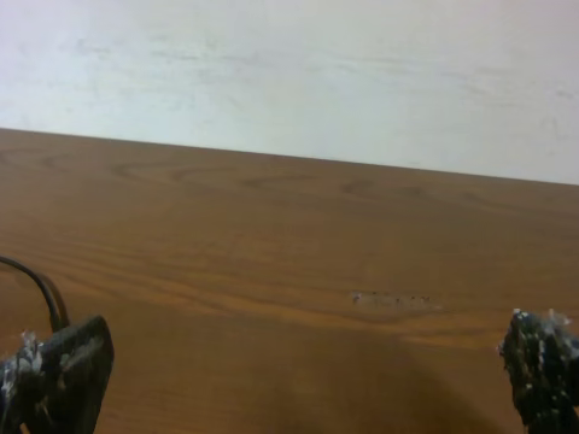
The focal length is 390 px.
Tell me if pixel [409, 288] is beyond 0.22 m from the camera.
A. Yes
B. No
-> A
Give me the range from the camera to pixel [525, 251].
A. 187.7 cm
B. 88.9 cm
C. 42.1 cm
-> C
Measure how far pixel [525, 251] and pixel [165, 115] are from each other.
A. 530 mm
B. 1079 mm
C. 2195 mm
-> A
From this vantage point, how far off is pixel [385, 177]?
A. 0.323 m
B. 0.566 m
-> B
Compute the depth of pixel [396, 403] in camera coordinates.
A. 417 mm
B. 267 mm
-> B
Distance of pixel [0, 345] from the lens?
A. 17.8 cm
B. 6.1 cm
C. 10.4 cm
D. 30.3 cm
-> D
